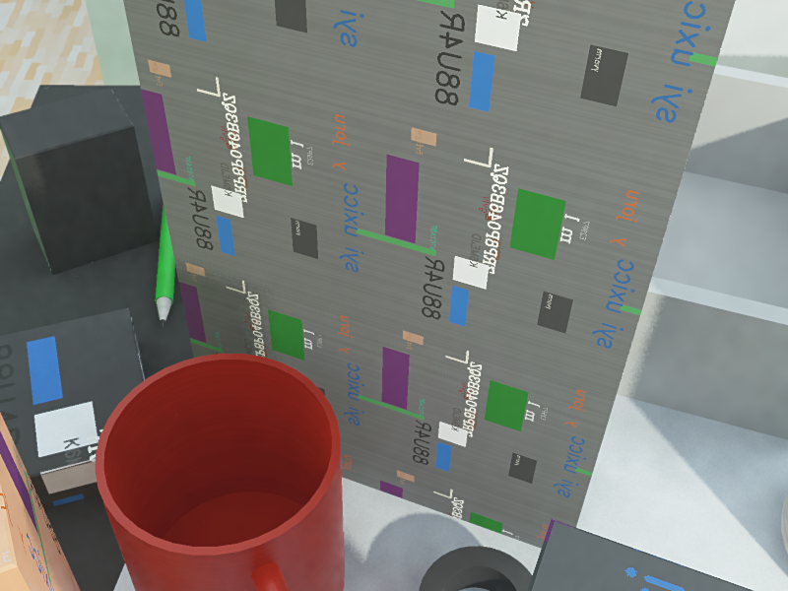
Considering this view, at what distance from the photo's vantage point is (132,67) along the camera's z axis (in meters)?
0.860

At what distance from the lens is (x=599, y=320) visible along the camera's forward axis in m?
0.320

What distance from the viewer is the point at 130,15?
307mm

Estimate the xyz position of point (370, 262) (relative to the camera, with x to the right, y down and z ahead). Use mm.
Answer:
(-8, -12, 343)

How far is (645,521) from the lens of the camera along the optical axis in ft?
1.440

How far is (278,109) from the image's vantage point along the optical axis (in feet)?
1.019

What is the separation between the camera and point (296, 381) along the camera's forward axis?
0.369m

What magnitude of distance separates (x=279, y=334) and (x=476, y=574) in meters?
0.131

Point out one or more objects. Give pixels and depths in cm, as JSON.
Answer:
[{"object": "box", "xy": [80, 178], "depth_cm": 50.6}]

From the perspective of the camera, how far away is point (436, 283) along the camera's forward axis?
33.7 centimetres

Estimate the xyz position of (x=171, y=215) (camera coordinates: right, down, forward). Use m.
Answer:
(-0.084, -0.030, 0.367)

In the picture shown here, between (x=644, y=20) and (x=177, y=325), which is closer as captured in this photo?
(x=644, y=20)

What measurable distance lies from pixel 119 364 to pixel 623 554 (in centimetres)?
32.0

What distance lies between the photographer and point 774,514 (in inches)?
17.43

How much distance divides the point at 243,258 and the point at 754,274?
316 mm

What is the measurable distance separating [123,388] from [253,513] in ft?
0.280

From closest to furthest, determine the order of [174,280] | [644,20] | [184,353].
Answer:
1. [644,20]
2. [184,353]
3. [174,280]

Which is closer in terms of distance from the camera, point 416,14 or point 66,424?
point 416,14
